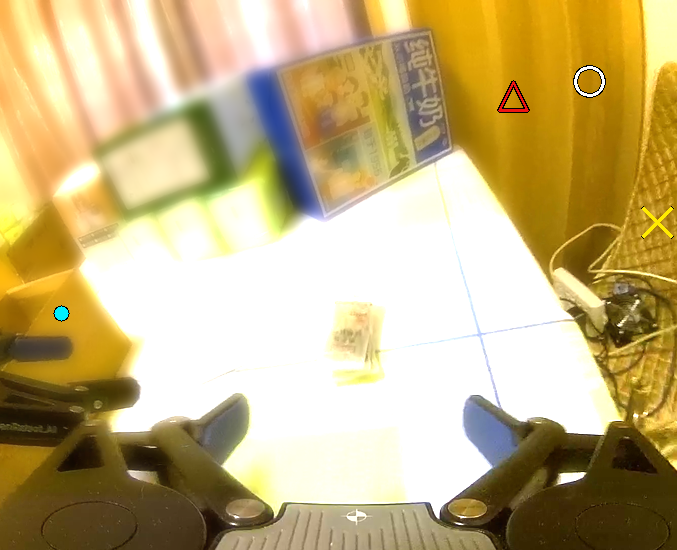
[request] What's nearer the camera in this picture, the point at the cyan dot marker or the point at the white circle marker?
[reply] The point at the cyan dot marker.
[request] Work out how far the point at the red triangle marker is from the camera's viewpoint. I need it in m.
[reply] Approx. 0.601 m.
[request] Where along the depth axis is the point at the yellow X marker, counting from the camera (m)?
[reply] Approx. 0.545 m.
